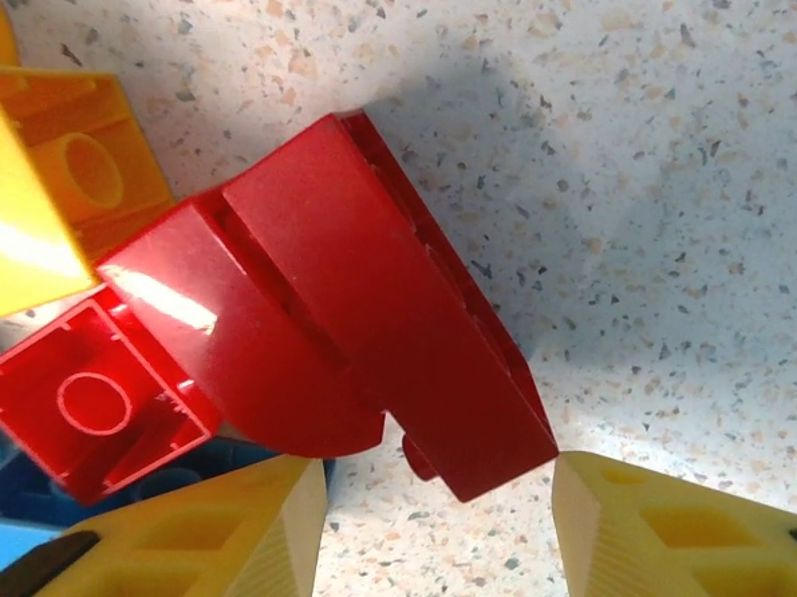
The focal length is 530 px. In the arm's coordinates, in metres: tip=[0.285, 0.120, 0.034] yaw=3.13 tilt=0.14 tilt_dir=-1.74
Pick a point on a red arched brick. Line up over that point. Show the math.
Red arched brick: pixel (363, 317)
Spot straight below the gripper: (438, 475)
Offset right in the image ≈ -0.011 m
Offset up in the image ≈ 0.032 m
Image right, in the arm's axes = (cos(yaw), sin(yaw)) = (cos(3.13), sin(3.13)) = (-1.000, 0.012)
Image up, in the arm's axes = (-sin(yaw), cos(yaw)) = (-0.012, -1.000)
Move = offset right · image right + offset up · image up = -0.011 · (-1.000, 0.012) + 0.032 · (-0.012, -1.000) = (0.011, -0.032) m
New position = tip + move = (0.285, 0.120) + (0.011, -0.032) = (0.296, 0.088) m
Length of the move = √(0.011² + (-0.032)²) = 0.034 m
Already lined up (within 0.02 m)? 0.034 ≥ 0.02, so no
